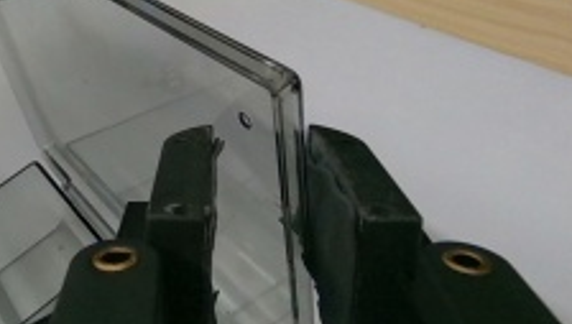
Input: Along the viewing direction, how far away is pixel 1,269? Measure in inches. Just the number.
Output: 10.7
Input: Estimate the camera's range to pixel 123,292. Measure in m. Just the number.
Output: 0.061
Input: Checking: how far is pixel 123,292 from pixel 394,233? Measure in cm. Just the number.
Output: 3.6
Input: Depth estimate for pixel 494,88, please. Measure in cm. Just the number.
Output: 30.6
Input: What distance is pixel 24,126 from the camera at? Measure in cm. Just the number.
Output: 35.0
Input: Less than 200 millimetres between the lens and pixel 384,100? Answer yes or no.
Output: No
